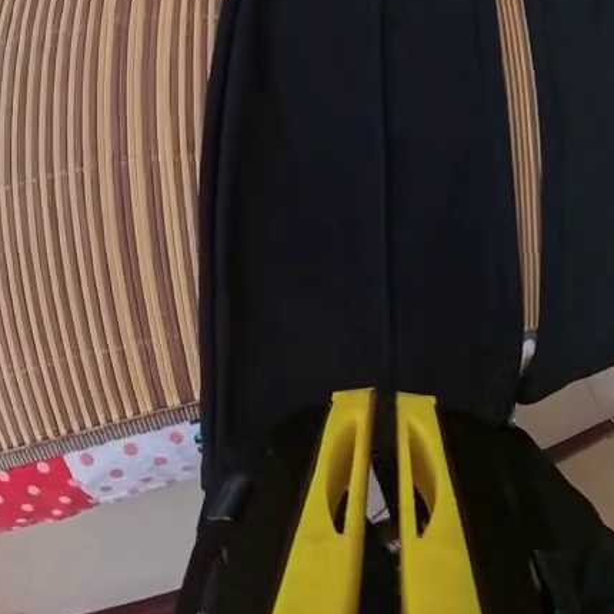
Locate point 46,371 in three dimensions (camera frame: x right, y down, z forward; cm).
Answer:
(-18.4, 3.5, 25.3)

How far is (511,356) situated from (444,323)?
0.095 meters

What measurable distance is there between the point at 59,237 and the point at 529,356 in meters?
0.435

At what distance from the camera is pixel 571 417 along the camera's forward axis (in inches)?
55.93

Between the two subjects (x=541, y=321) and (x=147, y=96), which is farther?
(x=541, y=321)

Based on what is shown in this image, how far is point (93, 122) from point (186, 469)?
0.871 feet

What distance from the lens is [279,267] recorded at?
0.284m

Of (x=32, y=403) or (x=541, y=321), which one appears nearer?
(x=32, y=403)

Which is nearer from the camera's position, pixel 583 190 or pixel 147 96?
pixel 147 96

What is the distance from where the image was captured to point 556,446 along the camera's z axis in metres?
1.374

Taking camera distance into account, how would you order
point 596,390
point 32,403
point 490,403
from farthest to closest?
point 596,390
point 490,403
point 32,403

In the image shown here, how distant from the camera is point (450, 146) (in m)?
0.316

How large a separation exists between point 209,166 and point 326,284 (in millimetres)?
116

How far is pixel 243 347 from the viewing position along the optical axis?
0.924ft

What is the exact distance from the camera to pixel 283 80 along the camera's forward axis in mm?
268

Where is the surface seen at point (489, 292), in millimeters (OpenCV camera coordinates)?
(164, -19, 345)

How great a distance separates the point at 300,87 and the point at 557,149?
0.271 metres

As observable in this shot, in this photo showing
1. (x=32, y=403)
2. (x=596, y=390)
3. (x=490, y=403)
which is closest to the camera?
(x=32, y=403)

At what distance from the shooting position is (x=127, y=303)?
269mm

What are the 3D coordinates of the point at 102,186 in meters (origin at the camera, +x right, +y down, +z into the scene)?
(-0.138, -0.085, 0.255)

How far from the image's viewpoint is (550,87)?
344mm

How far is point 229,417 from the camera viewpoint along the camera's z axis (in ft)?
0.928

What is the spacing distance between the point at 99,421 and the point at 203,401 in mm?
80
